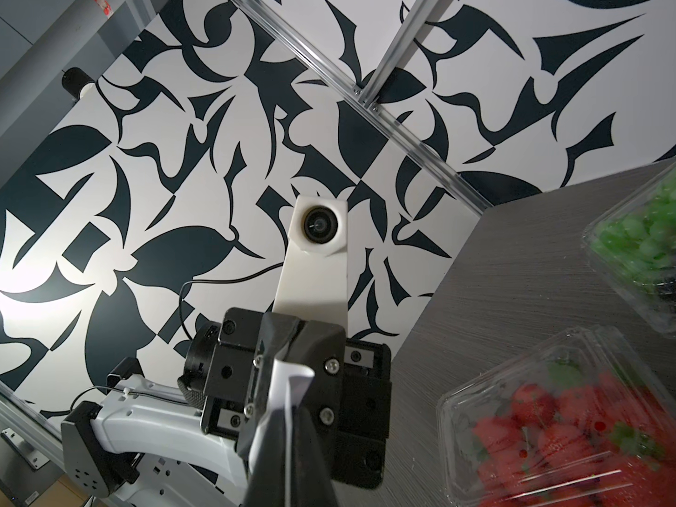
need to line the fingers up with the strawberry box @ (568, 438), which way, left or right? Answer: right
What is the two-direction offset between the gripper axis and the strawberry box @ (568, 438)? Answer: right by 0.242m; down by 0.177m
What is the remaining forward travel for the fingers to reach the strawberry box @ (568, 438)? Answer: 0.114m
